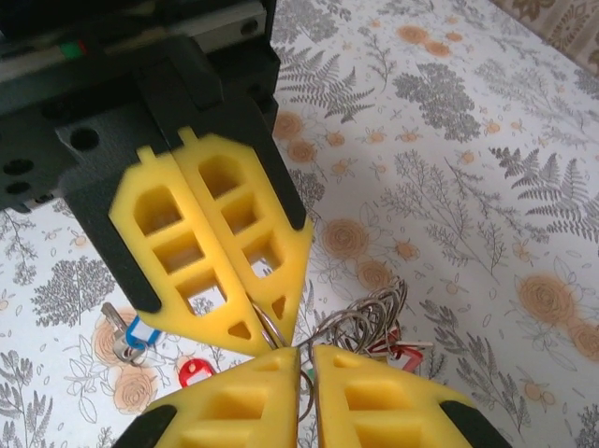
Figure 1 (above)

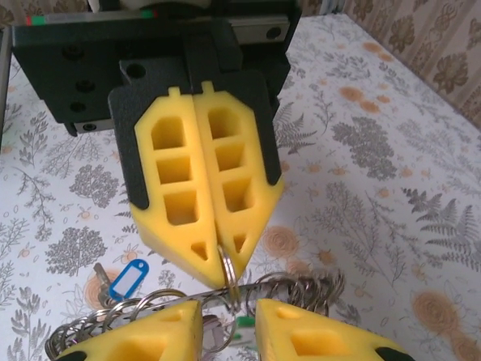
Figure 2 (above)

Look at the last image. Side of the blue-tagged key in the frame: left.
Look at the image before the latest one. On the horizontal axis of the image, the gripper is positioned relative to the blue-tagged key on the right.
